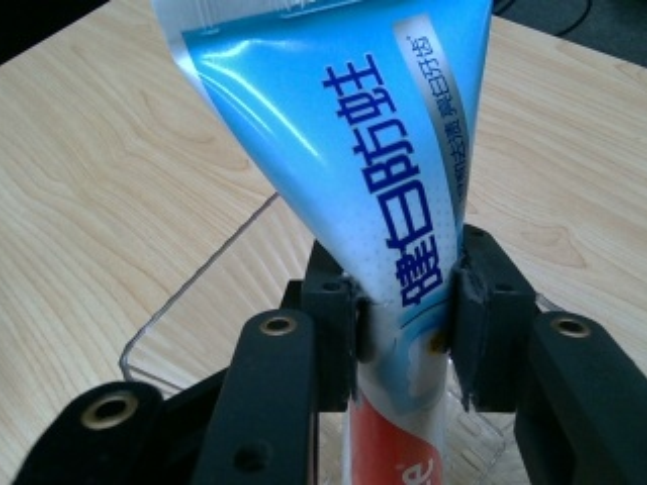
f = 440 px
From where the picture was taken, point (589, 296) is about 21.8 cm away.
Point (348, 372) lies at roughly 8.2 cm from the camera.
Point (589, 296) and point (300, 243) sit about 16.4 cm from each other.
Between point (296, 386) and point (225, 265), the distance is 21.7 cm.
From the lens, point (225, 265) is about 27.0 cm away.
